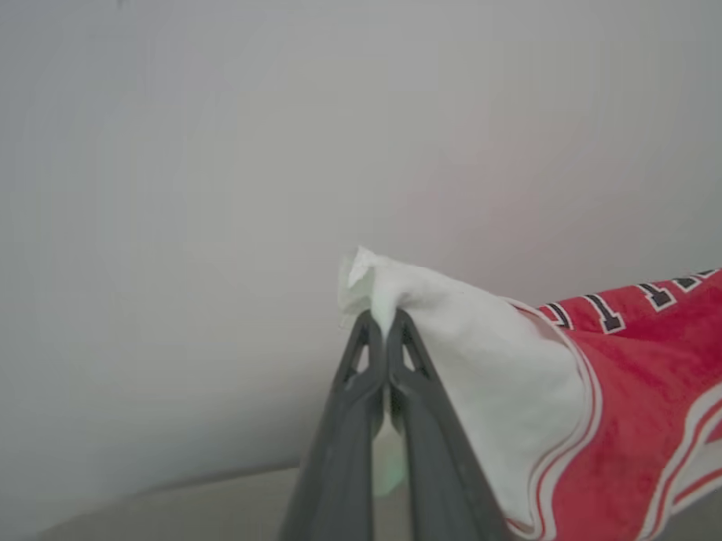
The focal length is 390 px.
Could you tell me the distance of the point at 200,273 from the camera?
14.42 inches

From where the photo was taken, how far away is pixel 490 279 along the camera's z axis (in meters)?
0.396

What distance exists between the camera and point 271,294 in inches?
15.08

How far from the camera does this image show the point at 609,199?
37.4 centimetres

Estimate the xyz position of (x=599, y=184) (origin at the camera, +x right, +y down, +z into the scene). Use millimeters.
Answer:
(238, -86, 368)

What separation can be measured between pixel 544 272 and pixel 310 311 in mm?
248

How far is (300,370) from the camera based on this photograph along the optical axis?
1.444ft

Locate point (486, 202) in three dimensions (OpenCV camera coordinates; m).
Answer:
(0.121, -0.066, 0.366)

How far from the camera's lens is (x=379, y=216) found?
36.1cm

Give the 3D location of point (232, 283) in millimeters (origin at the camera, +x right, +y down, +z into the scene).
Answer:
(-121, 12, 373)

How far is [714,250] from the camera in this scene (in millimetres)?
407

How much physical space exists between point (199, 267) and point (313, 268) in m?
0.104

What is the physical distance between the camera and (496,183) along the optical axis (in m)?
0.361

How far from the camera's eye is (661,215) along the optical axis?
38.4 centimetres
